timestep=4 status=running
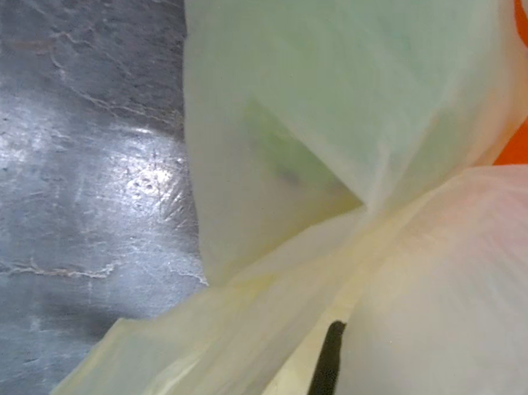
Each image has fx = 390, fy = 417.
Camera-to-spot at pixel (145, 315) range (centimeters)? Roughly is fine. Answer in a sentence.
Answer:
Measured from the camera, the spot at pixel (145, 315) is 17 cm away.
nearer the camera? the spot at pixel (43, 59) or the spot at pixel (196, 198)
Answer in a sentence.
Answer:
From the camera's viewpoint, the closer of the spot at pixel (43, 59) and the spot at pixel (196, 198) is the spot at pixel (43, 59).
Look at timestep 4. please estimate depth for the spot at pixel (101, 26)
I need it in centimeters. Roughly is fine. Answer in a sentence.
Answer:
The spot at pixel (101, 26) is at a depth of 11 cm.
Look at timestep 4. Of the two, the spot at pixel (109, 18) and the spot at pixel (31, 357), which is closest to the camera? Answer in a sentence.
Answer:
Measured from the camera, the closer of the spot at pixel (109, 18) and the spot at pixel (31, 357) is the spot at pixel (109, 18).
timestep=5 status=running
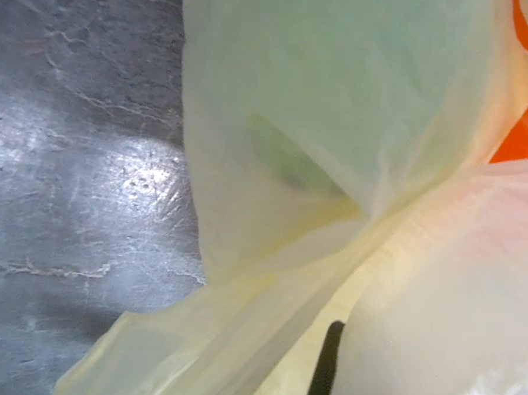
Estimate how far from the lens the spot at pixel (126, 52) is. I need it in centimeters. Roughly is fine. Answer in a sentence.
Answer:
From the lens, the spot at pixel (126, 52) is about 12 cm away.
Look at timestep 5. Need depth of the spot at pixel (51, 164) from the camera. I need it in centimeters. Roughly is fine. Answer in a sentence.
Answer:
From the look of it, the spot at pixel (51, 164) is 13 cm from the camera.
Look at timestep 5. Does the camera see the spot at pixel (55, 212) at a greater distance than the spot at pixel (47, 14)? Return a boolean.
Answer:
true
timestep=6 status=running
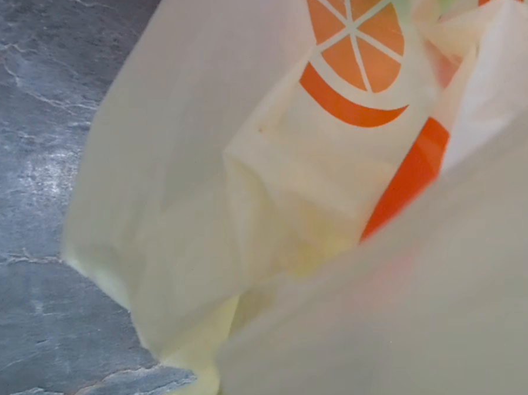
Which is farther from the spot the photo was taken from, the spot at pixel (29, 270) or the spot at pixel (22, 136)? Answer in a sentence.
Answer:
Depth comparison of the spot at pixel (29, 270) and the spot at pixel (22, 136): the farther is the spot at pixel (29, 270).
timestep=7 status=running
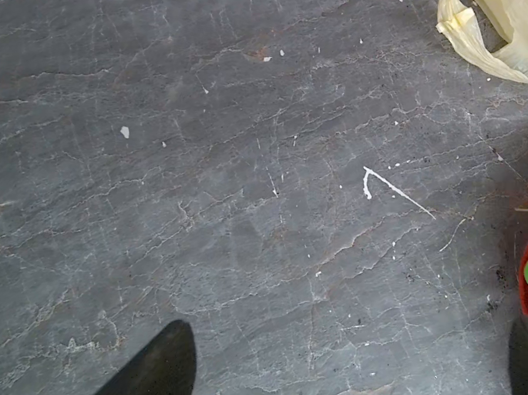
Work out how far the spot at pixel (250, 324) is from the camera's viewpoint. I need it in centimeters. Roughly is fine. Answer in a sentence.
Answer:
From the look of it, the spot at pixel (250, 324) is 32 cm from the camera.
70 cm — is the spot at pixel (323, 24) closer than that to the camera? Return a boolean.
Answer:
true
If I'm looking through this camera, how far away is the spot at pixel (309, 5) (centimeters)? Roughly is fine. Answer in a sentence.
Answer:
In camera coordinates, the spot at pixel (309, 5) has a depth of 35 cm.
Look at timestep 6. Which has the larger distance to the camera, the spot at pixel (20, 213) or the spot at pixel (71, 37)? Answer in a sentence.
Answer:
Of the spot at pixel (20, 213) and the spot at pixel (71, 37), the more distant from the viewpoint is the spot at pixel (20, 213).
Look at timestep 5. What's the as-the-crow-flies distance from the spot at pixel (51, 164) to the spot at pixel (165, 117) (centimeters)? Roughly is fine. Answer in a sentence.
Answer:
distance from the spot at pixel (51, 164) to the spot at pixel (165, 117) is roughly 3 cm
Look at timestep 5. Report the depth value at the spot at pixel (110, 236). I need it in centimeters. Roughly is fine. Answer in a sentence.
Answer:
The distance between the lens and the spot at pixel (110, 236) is 15 cm.
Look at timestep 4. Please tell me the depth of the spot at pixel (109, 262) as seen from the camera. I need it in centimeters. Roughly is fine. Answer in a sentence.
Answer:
In camera coordinates, the spot at pixel (109, 262) has a depth of 15 cm.
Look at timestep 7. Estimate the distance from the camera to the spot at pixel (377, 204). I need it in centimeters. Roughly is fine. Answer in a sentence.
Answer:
The photo places the spot at pixel (377, 204) at a depth of 32 cm.
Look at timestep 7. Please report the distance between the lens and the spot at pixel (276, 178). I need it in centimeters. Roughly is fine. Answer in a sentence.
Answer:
Looking through the camera, the spot at pixel (276, 178) is about 33 cm away.
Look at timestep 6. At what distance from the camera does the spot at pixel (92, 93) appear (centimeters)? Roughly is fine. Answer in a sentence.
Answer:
Looking through the camera, the spot at pixel (92, 93) is about 14 cm away.
